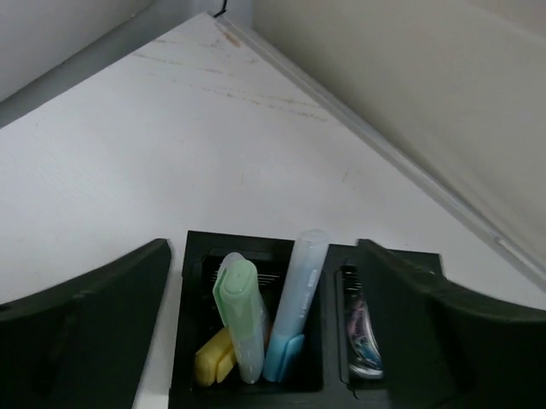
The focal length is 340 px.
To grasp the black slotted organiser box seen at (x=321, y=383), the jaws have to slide right.
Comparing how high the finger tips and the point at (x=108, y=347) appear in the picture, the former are higher.
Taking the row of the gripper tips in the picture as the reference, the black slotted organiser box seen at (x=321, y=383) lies below it.
